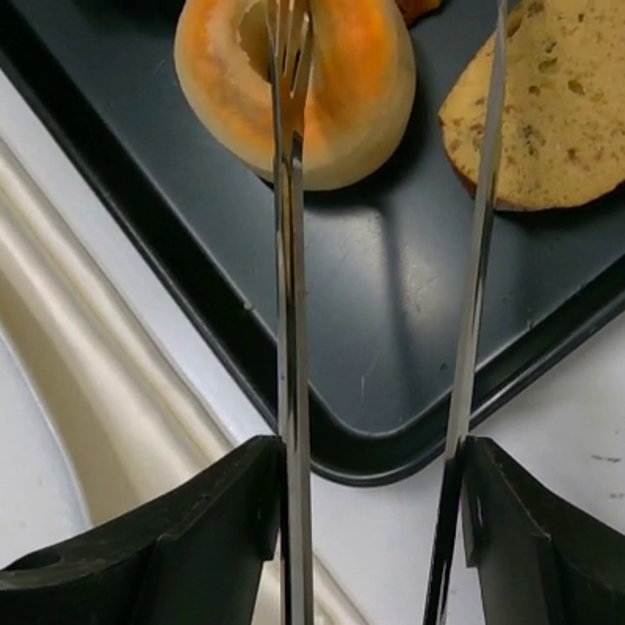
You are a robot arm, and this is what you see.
Q: To slide the black tray at pixel [90, 61] to the horizontal centre of the photo, which way should it move, right or left?
A: right
Q: Suppose the right side of the image were blacked out. Would the part of the black tray at pixel [90, 61] be hidden?
A: no
Q: After a vertical cut through the gripper's center, which piece, left or right, should I keep to get rid of the bread at pixel [608, 77]?
A: left
